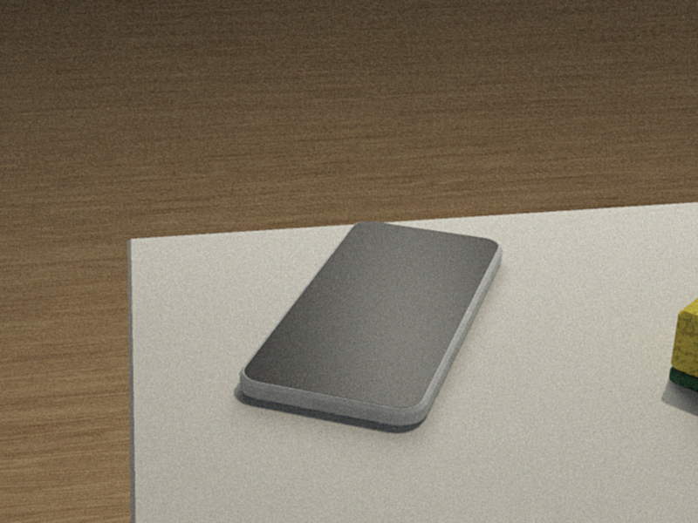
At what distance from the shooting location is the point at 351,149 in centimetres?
235.6

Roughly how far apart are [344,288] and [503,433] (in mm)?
115

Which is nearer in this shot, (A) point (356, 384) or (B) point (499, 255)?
(A) point (356, 384)

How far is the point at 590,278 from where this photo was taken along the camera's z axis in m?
0.570

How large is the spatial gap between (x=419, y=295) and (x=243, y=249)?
102mm

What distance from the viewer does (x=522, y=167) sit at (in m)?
2.280

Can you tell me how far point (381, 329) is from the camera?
51.0 centimetres

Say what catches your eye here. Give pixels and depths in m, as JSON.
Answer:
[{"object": "phone", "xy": [375, 324], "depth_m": 0.513}]

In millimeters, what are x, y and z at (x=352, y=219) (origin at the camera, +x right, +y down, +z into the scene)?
(5, -72, 2073)

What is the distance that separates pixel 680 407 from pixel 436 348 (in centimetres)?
9.8

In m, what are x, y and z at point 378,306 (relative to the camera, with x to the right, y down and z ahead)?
(0.013, 0.019, 0.528)

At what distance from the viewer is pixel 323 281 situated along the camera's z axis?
1.795 feet

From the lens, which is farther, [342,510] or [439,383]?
[439,383]

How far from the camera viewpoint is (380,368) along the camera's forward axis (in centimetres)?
48.3

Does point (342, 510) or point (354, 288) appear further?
point (354, 288)

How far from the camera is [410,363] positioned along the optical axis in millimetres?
486

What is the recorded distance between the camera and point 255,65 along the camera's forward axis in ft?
9.224

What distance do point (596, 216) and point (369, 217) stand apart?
145.3 centimetres
